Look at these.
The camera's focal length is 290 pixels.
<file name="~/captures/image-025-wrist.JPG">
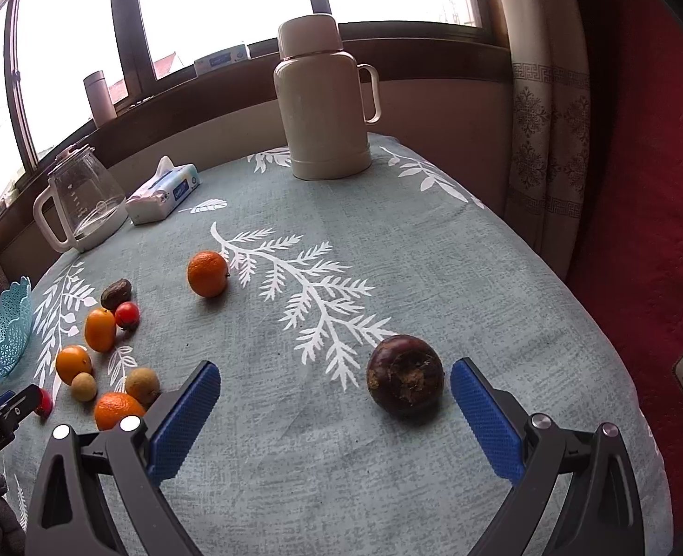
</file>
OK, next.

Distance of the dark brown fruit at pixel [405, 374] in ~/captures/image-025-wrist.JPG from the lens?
135 mm

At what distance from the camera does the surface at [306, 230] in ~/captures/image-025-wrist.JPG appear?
291 mm

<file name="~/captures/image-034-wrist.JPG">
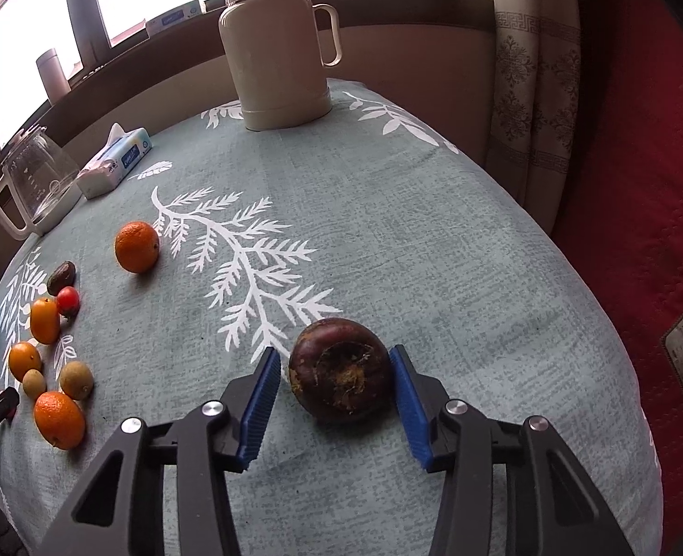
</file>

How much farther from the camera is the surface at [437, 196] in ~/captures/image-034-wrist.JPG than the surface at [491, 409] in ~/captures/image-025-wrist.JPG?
112 mm

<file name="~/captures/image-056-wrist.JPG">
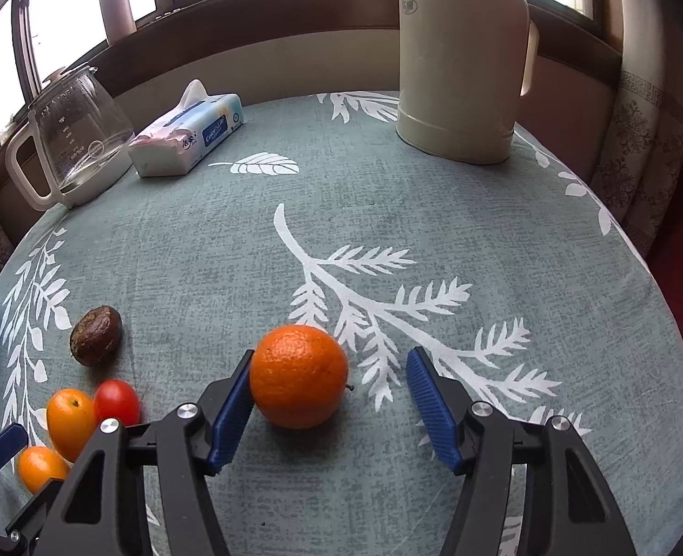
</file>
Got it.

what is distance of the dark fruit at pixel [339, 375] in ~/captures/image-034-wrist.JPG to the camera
101 mm

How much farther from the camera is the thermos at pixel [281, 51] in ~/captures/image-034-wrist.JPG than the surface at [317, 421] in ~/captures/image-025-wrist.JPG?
103 mm

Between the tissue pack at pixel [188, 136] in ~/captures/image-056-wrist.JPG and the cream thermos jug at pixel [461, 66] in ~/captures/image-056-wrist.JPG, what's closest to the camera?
The cream thermos jug

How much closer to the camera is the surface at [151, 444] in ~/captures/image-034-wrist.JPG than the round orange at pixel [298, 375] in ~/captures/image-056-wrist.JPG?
29 mm

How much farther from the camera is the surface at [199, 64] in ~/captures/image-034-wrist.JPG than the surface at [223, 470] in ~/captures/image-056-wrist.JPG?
327 mm

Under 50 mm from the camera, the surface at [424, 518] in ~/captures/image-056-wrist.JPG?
No

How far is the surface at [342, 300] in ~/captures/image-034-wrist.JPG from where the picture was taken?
149 mm

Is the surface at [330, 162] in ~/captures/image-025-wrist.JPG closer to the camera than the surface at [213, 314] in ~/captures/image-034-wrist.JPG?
No

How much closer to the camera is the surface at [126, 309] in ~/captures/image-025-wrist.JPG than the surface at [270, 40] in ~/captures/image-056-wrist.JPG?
131 mm

